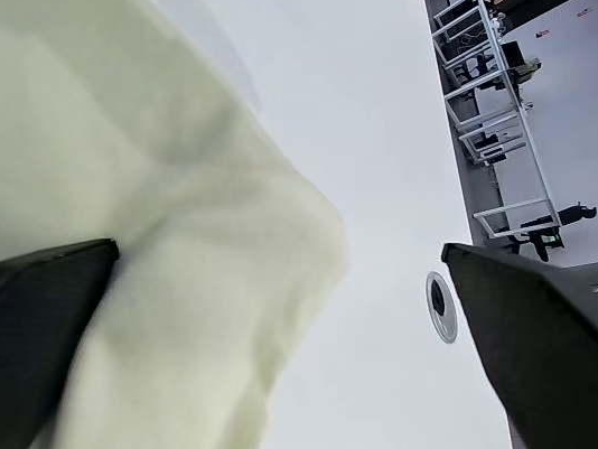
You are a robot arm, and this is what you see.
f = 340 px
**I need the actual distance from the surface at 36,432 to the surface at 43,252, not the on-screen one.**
approximately 37 mm

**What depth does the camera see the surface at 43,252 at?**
approximately 71 mm

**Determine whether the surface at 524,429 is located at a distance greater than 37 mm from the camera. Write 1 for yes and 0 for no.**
1

